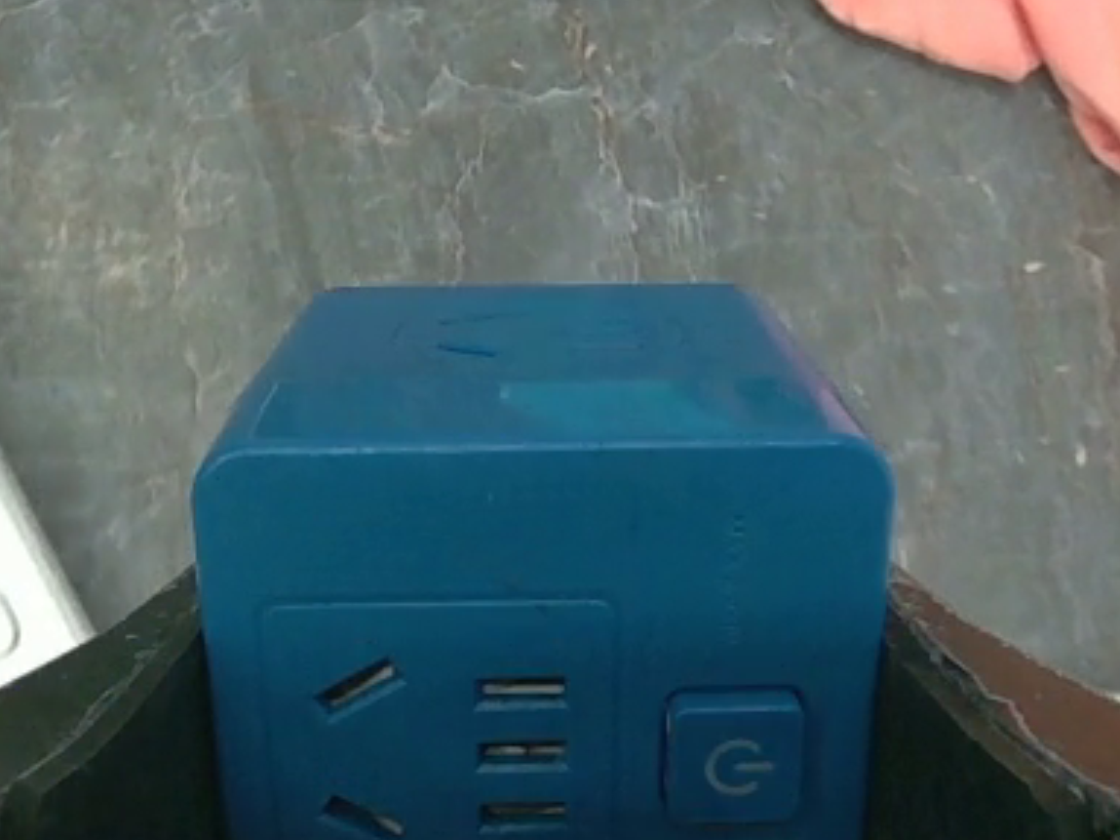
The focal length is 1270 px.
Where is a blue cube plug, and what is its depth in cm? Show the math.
Position in the image: (548, 499)
Edges: (209, 656), (878, 639)
Apparent size = sqrt((878 - 209)^2 + (656 - 639)^2) = 669 px
True size ≈ 5.7 cm
Distance from the camera = focal length * true size / apparent size = 1270 * 5.7 / 669 = 10.8 cm
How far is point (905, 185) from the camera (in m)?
0.376
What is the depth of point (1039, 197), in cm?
39.0
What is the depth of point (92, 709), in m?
0.090
